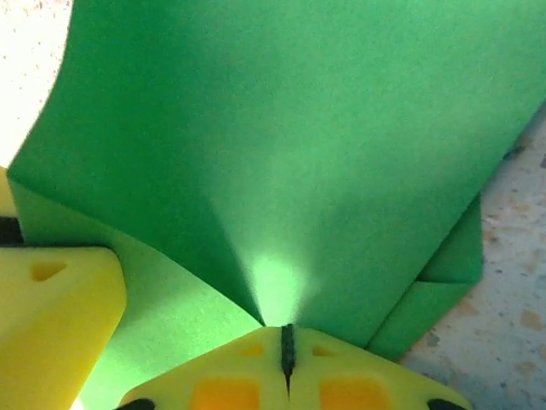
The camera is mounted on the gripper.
the spot at pixel (510, 235) vs the spot at pixel (180, 199) closest:
spot at pixel (510, 235)
the spot at pixel (38, 80) vs the spot at pixel (378, 134) closest:
spot at pixel (378, 134)
the spot at pixel (157, 270) vs the spot at pixel (412, 374) closest:
spot at pixel (412, 374)
3D distance between the spot at pixel (180, 199) and the paper seen at (316, 106) (mm):
34
distance camera to the paper seen at (316, 106) (mm):
76
